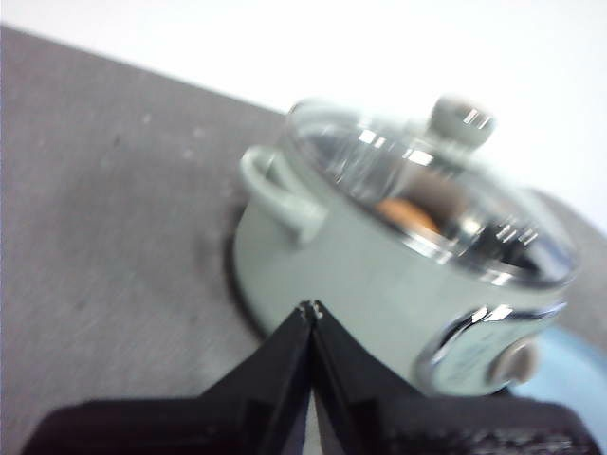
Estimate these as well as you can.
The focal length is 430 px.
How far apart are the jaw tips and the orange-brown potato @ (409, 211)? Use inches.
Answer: 9.4 inches
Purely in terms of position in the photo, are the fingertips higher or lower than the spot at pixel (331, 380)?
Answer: higher
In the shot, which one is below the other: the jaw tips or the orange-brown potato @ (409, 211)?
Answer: the jaw tips
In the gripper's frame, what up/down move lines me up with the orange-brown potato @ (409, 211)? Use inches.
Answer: down by 1.6 inches
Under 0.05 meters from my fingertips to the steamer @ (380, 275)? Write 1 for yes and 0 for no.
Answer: 0
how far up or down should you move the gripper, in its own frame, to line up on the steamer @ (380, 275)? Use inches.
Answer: down by 1.5 inches
